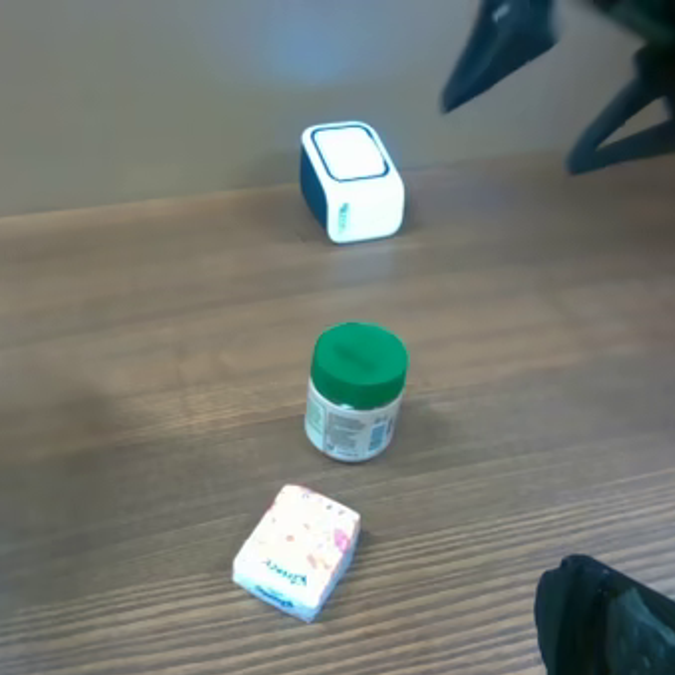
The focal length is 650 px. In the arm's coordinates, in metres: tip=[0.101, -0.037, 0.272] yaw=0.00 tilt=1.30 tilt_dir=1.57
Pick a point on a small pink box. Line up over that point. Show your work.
Small pink box: pixel (301, 552)
Spot straight below the gripper: below the image
Error right in the image ≈ 0.035 m
Error up in the image ≈ 0.169 m
Image right, in the arm's axes = (cos(yaw), sin(yaw)) = (cos(0.00), sin(0.00)) = (1.000, 0.000)
Image up, in the arm's axes = (-sin(yaw), cos(yaw)) = (0.000, 1.000)
Move = error right × image right + error up × image up = 0.035 × (1.000, 0.000) + 0.169 × (0.000, 1.000) = (0.035, 0.169) m
New position = tip + move = (0.101, -0.037) + (0.035, 0.169) = (0.136, 0.132) m
Distance to move = √(0.035² + 0.169²) = 0.173 m
Lined up to begin with (within 0.02 m)? 0.173 ≥ 0.02, so no
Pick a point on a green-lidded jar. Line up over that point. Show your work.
Green-lidded jar: pixel (357, 391)
Spot straight below the gripper: below the image
Error right in the image ≈ 0.075 m
Error up in the image ≈ 0.259 m
Image right, in the arm's axes = (cos(yaw), sin(yaw)) = (cos(0.00), sin(0.00)) = (1.000, 0.000)
Image up, in the arm's axes = (-sin(yaw), cos(yaw)) = (0.000, 1.000)
Move = error right × image right + error up × image up = 0.075 × (1.000, 0.000) + 0.259 × (0.000, 1.000) = (0.075, 0.259) m
New position = tip + move = (0.101, -0.037) + (0.075, 0.259) = (0.176, 0.222) m
Distance to move = √(0.075² + 0.259²) = 0.270 m
Lined up to begin with (within 0.02 m)? 0.270 ≥ 0.02, so no
